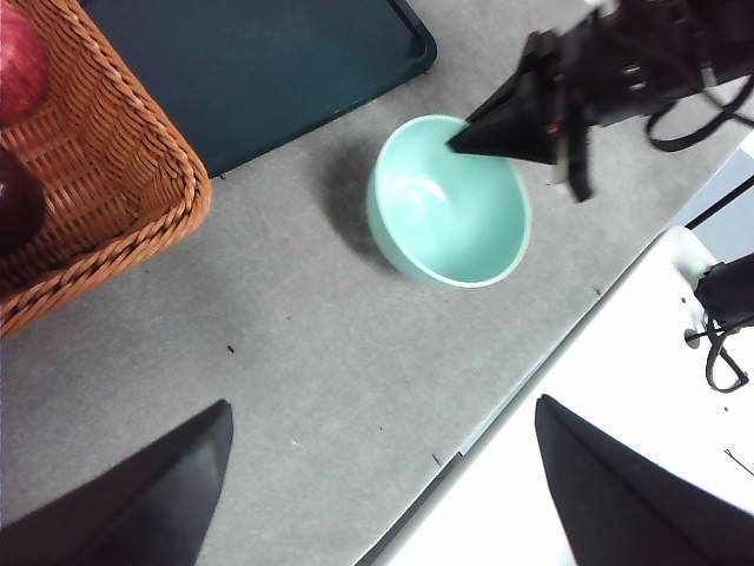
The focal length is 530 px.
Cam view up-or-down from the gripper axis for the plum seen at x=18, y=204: up
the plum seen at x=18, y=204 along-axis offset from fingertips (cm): 16.0
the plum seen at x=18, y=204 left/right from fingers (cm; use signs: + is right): -18.5
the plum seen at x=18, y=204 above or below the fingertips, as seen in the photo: above
